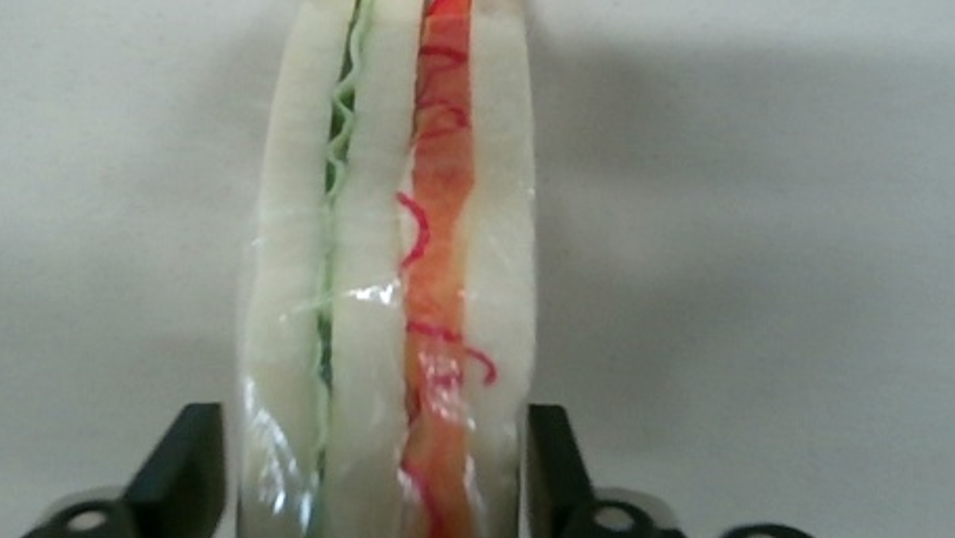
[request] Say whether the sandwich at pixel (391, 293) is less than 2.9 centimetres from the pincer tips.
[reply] no
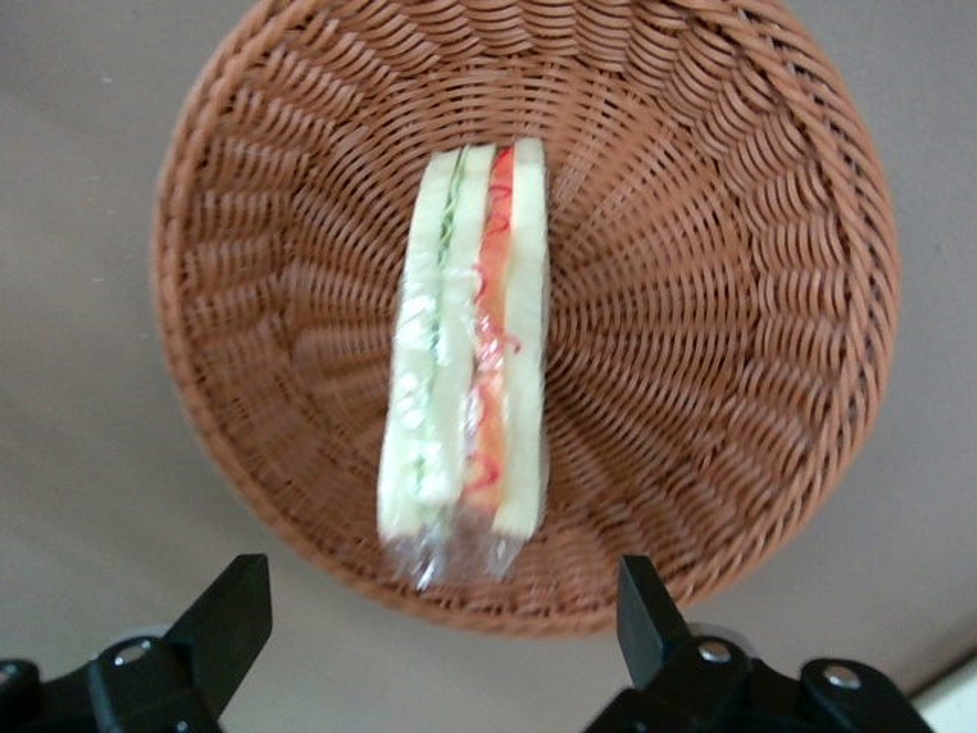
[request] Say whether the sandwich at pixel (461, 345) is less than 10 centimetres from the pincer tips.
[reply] yes
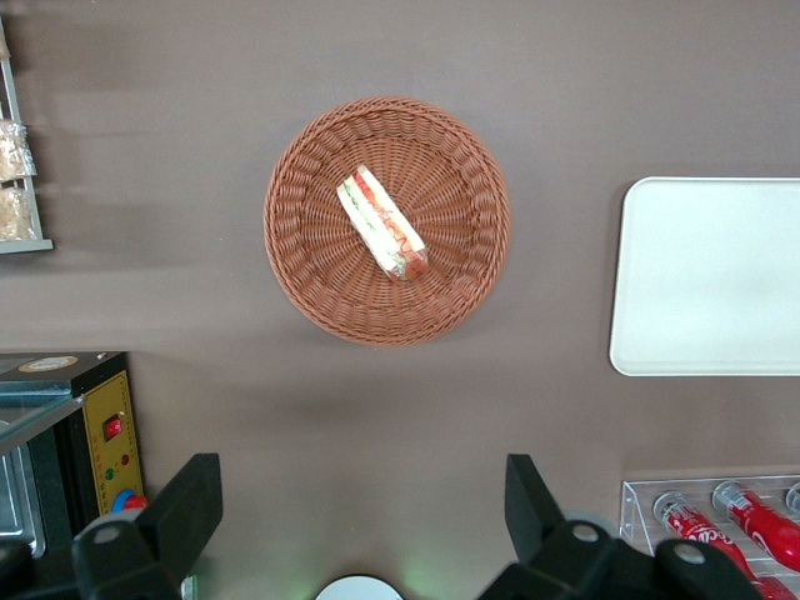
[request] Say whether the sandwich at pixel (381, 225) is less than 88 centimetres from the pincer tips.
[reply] yes
